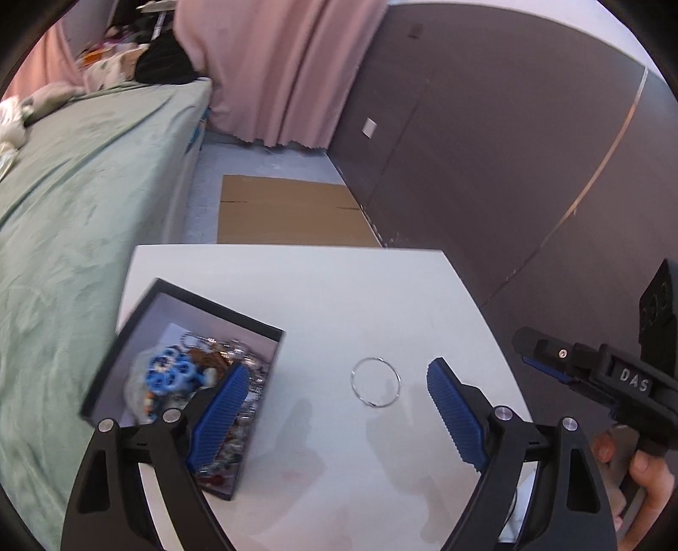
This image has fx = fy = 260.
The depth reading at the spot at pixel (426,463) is 194 millimeters.
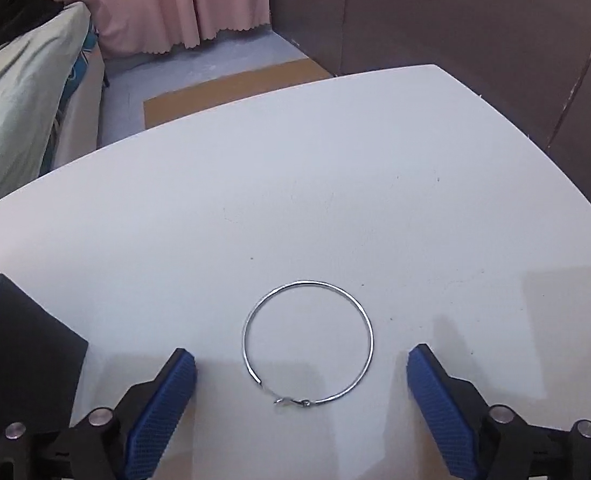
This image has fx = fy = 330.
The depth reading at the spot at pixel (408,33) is 687 millimeters.
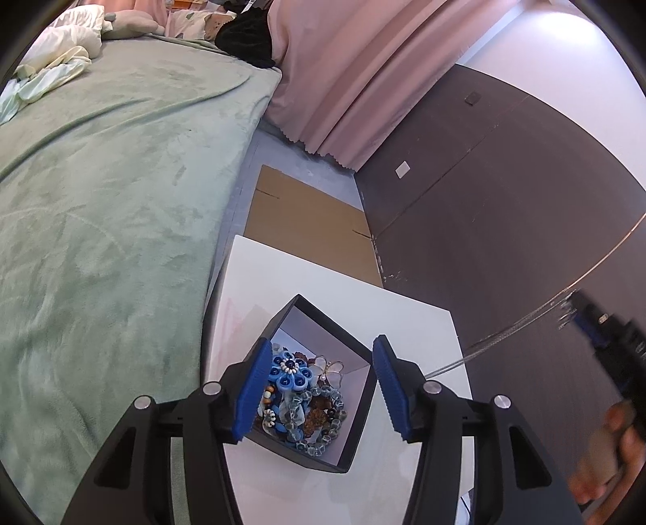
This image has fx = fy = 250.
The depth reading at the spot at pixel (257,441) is 162 millimeters.
